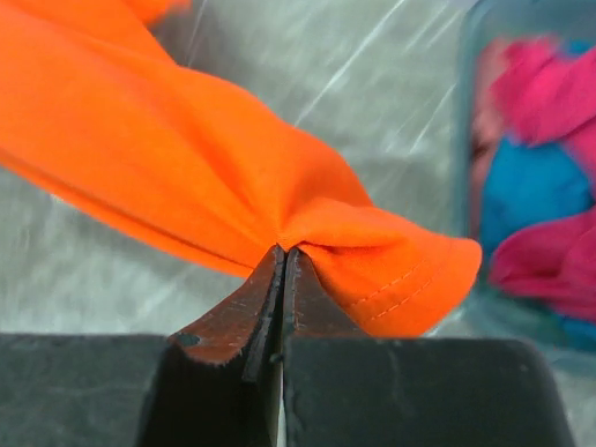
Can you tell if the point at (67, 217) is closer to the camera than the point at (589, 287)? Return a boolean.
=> False
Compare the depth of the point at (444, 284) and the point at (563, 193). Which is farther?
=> point at (563, 193)
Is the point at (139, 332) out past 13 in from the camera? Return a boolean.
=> True
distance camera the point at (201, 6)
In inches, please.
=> 21.0
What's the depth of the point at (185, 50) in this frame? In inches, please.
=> 20.4
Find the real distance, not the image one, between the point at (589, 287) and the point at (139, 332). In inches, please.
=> 16.0
